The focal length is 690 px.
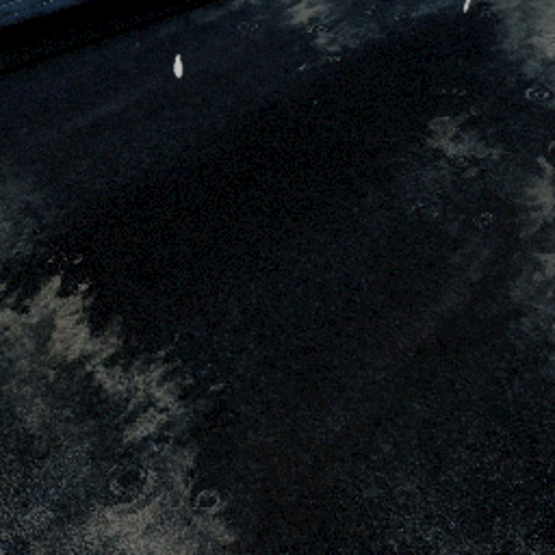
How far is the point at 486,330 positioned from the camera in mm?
3886

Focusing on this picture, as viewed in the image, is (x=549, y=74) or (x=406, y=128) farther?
(x=549, y=74)

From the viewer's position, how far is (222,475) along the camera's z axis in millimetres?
3474

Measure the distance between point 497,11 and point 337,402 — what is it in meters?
5.37

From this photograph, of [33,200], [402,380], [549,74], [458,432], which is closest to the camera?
[458,432]

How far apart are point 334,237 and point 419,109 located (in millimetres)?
1821

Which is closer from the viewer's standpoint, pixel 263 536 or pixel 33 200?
pixel 263 536

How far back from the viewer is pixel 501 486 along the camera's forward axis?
3173 mm

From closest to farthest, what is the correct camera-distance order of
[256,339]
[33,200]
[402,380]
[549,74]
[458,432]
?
[458,432]
[402,380]
[256,339]
[33,200]
[549,74]

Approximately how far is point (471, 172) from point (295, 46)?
9.11 ft

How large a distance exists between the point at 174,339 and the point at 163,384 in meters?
0.33

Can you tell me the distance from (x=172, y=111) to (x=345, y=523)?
417cm

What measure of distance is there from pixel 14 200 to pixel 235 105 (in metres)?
1.96

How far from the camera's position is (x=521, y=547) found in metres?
2.95

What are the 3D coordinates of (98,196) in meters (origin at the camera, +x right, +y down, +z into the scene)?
(-1.27, -0.61, 5.40)

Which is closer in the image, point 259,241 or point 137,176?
point 259,241

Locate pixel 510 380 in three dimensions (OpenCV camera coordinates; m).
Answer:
(1.27, 0.55, 3.61)

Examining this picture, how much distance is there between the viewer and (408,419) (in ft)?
11.6

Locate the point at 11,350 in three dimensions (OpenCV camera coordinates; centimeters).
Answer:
(-148, 41, 432)

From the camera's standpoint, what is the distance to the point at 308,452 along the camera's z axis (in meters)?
3.49

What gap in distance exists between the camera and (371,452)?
3431 mm

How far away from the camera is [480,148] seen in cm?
526

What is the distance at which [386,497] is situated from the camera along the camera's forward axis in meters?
3.24
